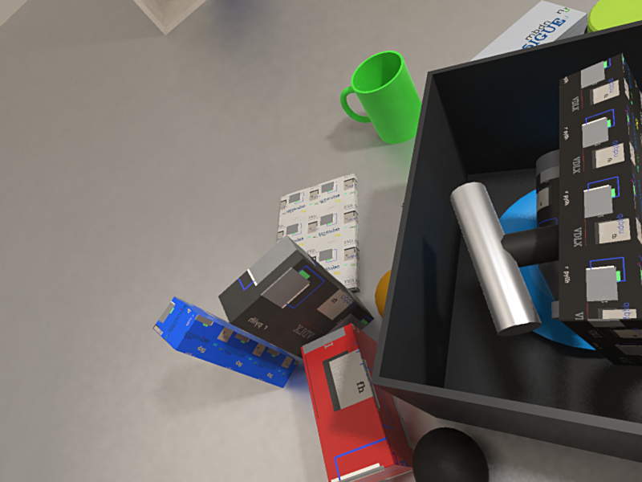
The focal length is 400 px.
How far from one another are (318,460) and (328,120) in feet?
1.734

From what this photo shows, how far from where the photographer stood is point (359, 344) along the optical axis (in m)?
0.412

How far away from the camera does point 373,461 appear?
0.348 metres

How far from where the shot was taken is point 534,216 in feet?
1.445

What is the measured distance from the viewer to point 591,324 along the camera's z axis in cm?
21.8

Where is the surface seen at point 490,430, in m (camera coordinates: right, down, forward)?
(0.159, 0.177, 0.379)

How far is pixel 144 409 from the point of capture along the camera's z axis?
23.79 inches

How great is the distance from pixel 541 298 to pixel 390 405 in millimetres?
184

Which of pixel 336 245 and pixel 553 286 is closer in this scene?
pixel 553 286

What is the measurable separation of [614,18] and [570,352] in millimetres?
318

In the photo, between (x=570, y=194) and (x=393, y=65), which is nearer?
(x=570, y=194)

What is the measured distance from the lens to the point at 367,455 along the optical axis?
35.3 centimetres

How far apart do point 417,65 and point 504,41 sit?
0.198m

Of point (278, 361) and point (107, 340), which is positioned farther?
point (107, 340)

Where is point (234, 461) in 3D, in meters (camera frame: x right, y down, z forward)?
(-0.105, 0.268, 0.492)

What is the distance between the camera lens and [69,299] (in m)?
0.858

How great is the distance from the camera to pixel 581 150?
26.2 cm
